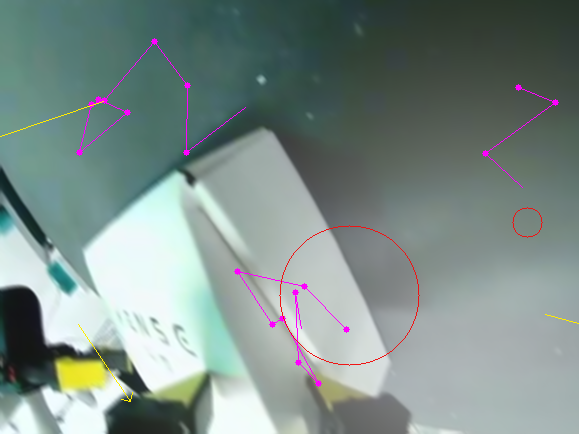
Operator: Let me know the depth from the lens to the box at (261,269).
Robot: 8.5 cm
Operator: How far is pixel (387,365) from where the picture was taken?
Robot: 13.5 cm
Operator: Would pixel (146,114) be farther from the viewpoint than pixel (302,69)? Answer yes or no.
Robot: yes
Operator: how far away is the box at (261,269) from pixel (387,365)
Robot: 10.4 cm
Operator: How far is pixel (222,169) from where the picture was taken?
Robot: 7.9 cm
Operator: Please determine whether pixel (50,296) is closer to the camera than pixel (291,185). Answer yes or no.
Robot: no
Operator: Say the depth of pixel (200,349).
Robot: 9.4 cm
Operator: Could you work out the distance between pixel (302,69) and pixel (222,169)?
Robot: 3.9 cm
